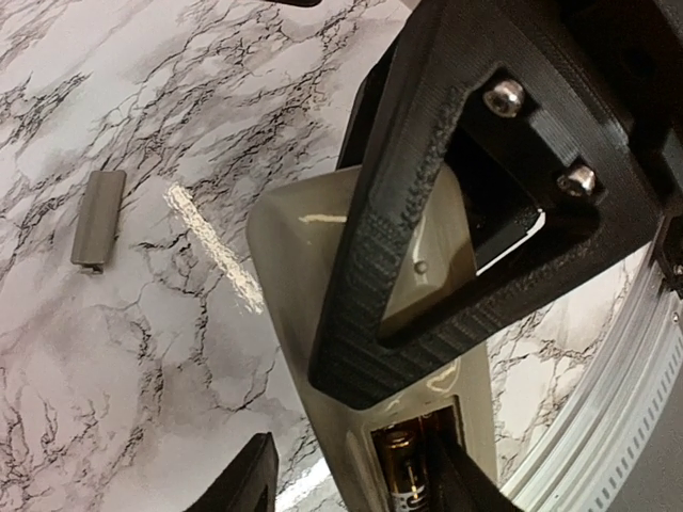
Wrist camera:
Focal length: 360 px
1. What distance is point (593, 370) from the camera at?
Close to 21.8 cm.
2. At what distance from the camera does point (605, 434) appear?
Maybe 21.1 cm.
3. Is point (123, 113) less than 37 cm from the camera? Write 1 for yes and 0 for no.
1
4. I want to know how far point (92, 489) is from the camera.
Looks like 13.5 cm.
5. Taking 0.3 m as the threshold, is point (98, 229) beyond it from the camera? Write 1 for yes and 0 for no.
0
